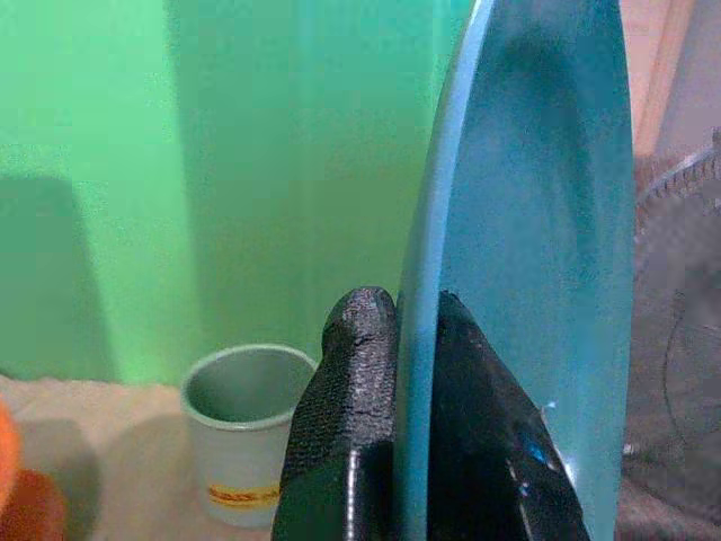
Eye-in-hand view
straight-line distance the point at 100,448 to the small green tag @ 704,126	not visible
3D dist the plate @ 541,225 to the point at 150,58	10 in
